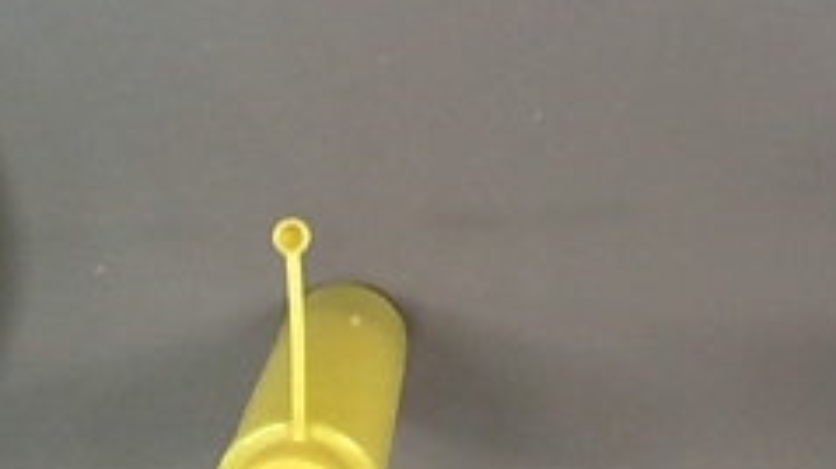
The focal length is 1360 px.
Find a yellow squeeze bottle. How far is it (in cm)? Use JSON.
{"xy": [309, 453], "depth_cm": 37.6}
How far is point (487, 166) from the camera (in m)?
0.51
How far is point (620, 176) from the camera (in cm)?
50.8
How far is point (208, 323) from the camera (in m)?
0.51
